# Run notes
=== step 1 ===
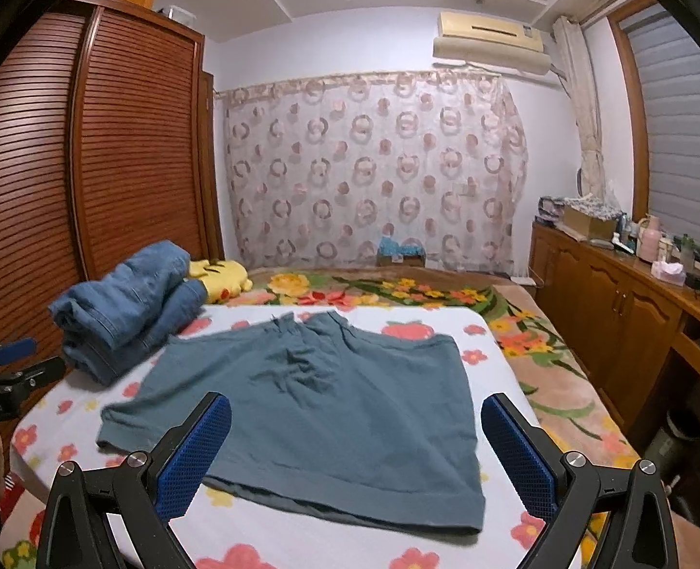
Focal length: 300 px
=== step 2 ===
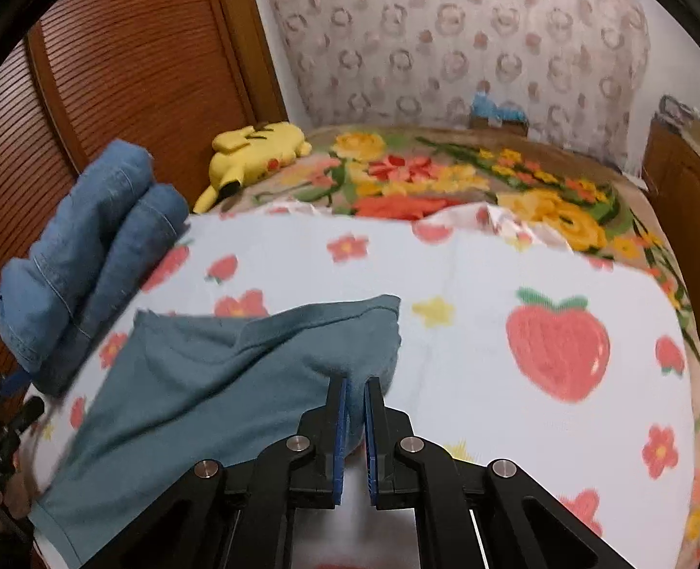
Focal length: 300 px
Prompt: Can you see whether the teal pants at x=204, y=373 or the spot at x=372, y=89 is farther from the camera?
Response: The spot at x=372, y=89, by depth.

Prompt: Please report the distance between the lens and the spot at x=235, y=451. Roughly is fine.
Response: I'd say 13 centimeters.

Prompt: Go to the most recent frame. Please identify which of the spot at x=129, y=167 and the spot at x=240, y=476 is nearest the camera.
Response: Should be the spot at x=240, y=476.

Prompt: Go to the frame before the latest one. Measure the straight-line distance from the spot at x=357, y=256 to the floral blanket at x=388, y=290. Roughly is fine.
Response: I'd say 109 centimeters.

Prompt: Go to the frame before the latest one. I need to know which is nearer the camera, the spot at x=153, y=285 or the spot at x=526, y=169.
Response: The spot at x=153, y=285 is closest.

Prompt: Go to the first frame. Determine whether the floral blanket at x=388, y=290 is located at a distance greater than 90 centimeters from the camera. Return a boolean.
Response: True

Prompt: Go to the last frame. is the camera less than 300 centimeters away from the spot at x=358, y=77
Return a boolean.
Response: True

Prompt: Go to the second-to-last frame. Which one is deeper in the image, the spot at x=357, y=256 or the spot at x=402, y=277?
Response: It's the spot at x=357, y=256.

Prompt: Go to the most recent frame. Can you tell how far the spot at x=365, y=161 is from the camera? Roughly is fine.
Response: About 103 centimeters from the camera.

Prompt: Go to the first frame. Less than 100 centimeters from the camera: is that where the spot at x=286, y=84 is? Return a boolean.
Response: False

